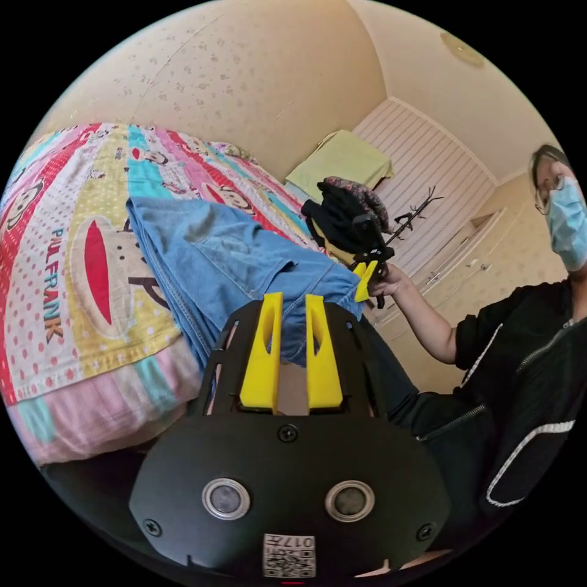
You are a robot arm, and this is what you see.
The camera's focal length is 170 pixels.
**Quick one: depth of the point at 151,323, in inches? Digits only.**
6.7

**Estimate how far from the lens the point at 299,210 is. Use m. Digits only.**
1.180

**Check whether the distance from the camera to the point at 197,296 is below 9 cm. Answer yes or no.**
No

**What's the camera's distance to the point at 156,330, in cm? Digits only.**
17.1

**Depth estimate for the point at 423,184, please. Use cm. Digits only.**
209.5

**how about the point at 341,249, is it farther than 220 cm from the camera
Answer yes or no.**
No

